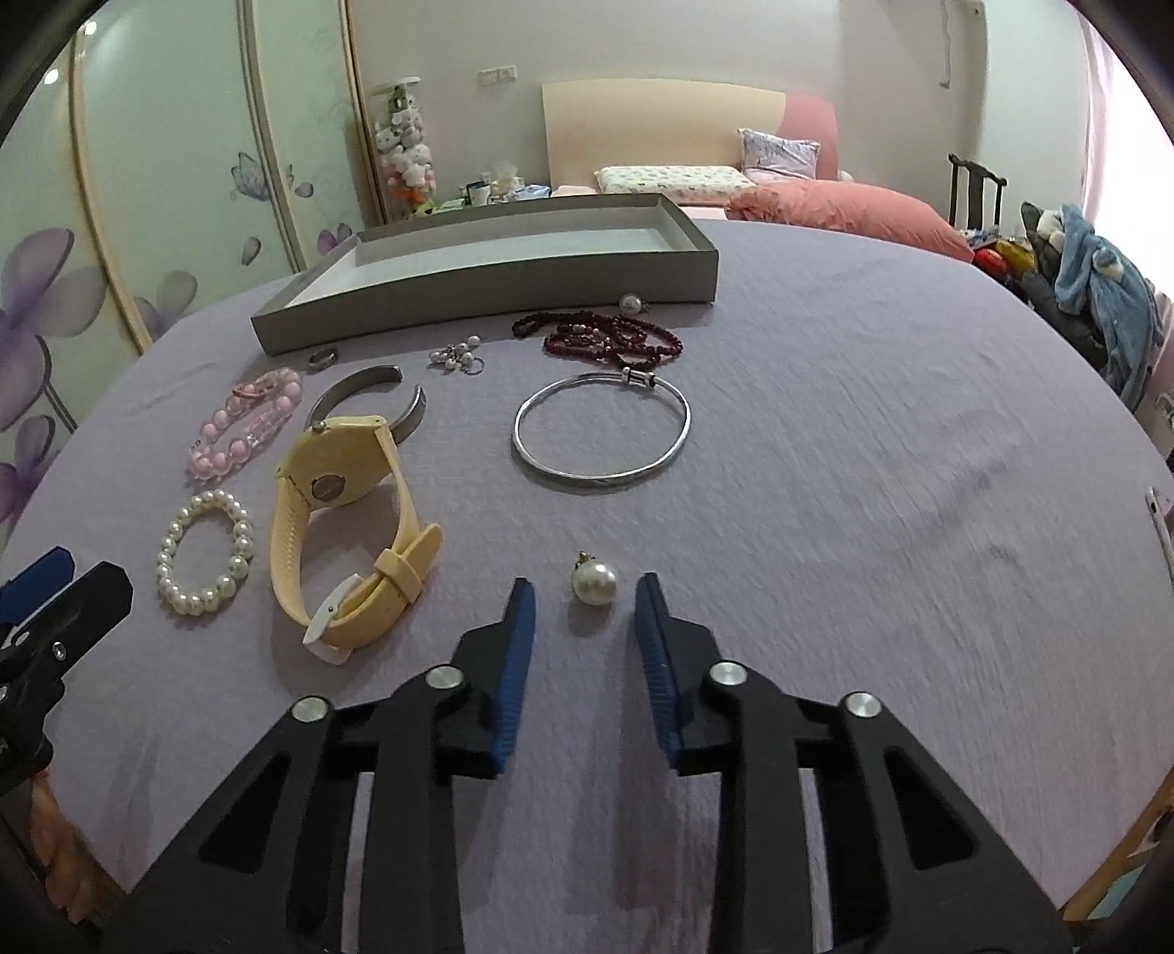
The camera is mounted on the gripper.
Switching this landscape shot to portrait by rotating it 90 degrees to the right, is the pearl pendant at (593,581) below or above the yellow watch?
below
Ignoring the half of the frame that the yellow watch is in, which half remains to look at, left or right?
right
